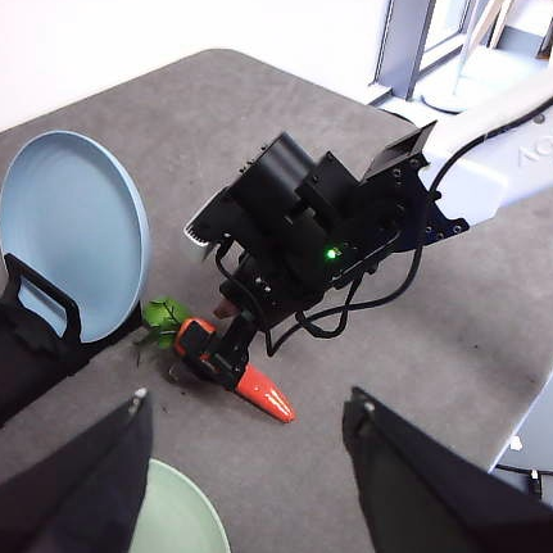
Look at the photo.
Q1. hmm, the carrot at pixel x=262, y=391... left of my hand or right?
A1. right

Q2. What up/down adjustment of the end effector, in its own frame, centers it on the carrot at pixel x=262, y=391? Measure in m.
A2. down 0.21 m

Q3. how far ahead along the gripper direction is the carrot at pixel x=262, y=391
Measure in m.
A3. roughly 0.37 m

